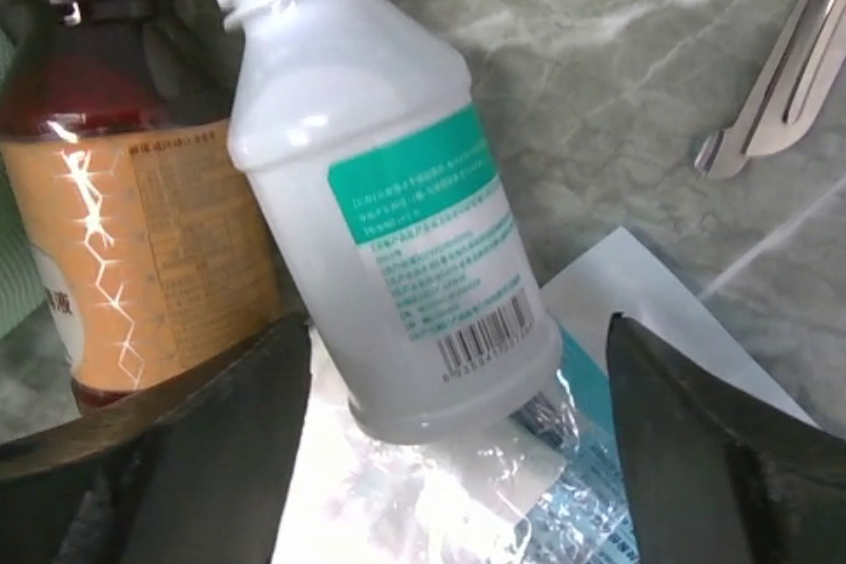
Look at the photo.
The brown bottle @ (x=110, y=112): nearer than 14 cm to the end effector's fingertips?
yes

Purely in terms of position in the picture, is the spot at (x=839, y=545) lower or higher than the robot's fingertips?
In the picture, the spot at (x=839, y=545) appears lower than the robot's fingertips.

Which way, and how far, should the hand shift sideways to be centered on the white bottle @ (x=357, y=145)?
It comes to 1.4 cm left.

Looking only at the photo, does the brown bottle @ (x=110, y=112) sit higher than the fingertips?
Yes.

